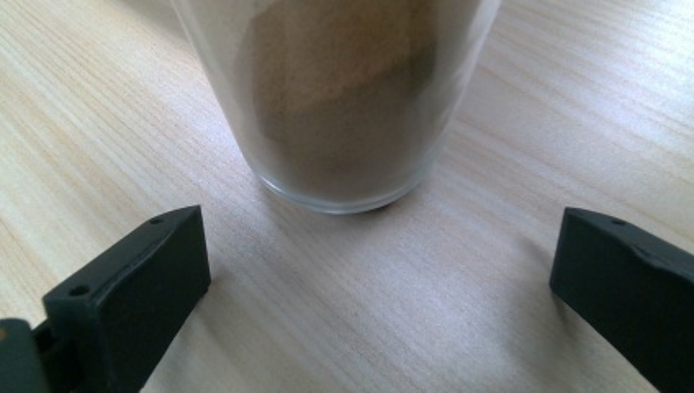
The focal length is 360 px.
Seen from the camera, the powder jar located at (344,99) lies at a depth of 8 cm.
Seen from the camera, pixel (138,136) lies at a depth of 15 cm.
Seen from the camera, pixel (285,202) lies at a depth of 14 cm.
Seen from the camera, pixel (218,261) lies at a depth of 13 cm.
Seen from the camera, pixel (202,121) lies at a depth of 15 cm.
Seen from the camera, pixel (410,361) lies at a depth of 11 cm.
